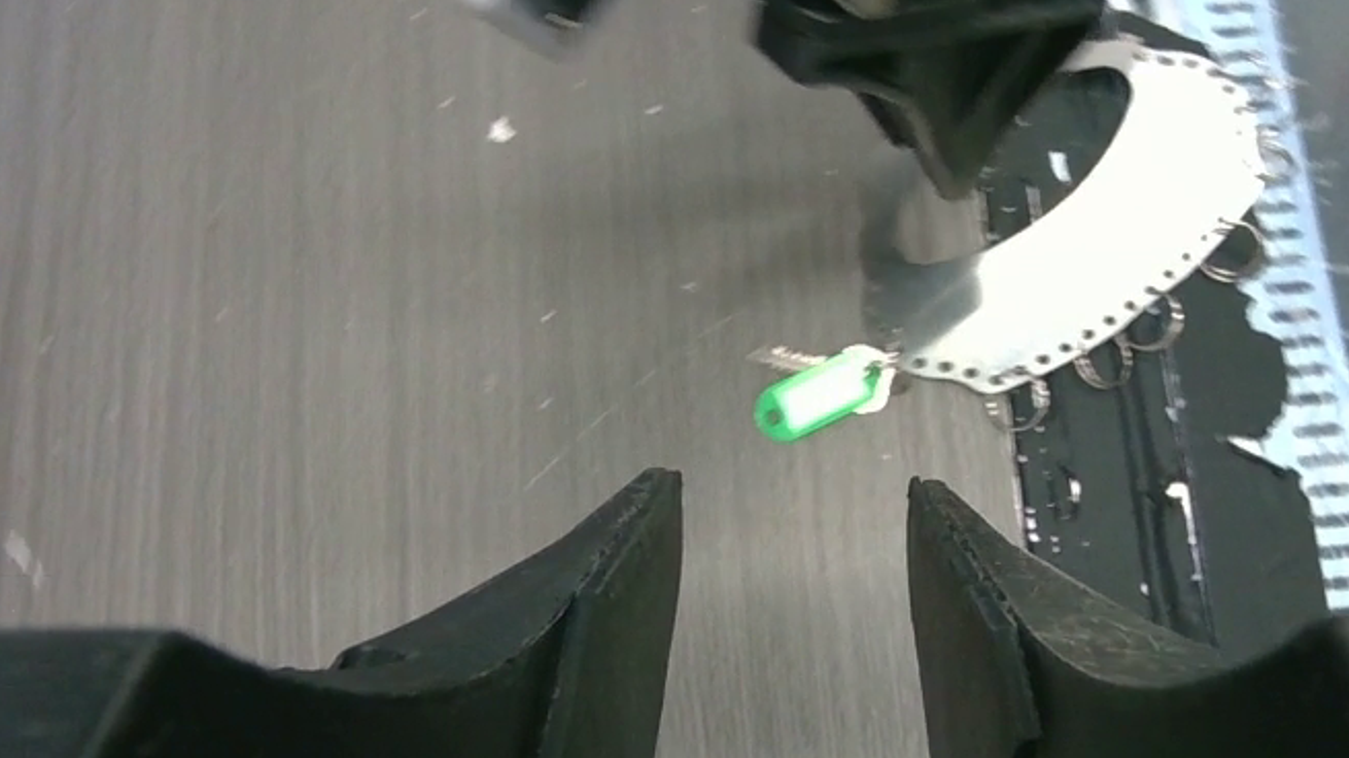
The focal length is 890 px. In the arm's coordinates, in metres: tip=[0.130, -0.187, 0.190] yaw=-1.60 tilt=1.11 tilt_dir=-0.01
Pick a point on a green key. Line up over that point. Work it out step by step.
Green key: at (820, 398)
Where the gripper would land: (822, 549)
Error right in the image ≈ 0.000 m
Error up in the image ≈ 0.055 m
Image right, in the arm's axes = (cos(yaw), sin(yaw)) = (cos(-1.60), sin(-1.60)) = (-0.029, -1.000)
Image up, in the arm's axes = (-sin(yaw), cos(yaw)) = (1.000, -0.029)
Move = error right × image right + error up × image up = 0.000 × (-0.029, -1.000) + 0.055 × (1.000, -0.029) = (0.055, -0.002) m
Target = tip + move = (0.130, -0.187) + (0.055, -0.002) = (0.185, -0.189) m
Distance to move = √(0.055² + (-0.002)²) = 0.055 m
Lined up to begin with (within 0.02 m)? 0.055 ≥ 0.02, so no
